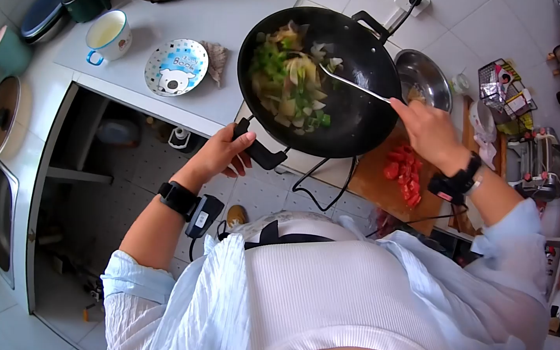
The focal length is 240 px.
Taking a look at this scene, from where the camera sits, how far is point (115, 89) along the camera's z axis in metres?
0.56

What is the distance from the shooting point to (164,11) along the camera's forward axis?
0.62m

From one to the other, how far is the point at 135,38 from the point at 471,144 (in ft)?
4.21

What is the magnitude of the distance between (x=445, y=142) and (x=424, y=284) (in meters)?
0.20

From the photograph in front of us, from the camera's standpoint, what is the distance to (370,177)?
2.123ft

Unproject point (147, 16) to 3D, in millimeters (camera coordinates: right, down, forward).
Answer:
(-487, -566, 625)

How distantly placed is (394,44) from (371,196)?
56.1 centimetres

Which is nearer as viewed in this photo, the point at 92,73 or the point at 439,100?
the point at 92,73

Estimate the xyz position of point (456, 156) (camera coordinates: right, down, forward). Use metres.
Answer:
(0.254, -0.026, 0.276)

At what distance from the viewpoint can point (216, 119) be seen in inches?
23.46

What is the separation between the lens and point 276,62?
470 millimetres

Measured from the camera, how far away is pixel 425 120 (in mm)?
288

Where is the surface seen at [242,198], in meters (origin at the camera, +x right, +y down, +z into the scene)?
(-0.207, 0.130, 1.308)

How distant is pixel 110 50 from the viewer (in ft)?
1.62

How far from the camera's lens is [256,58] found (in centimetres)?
46.0

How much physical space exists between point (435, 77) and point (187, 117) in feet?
2.65

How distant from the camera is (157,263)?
29.2 cm

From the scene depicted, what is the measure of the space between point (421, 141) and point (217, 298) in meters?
0.32

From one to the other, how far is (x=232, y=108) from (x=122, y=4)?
740 mm
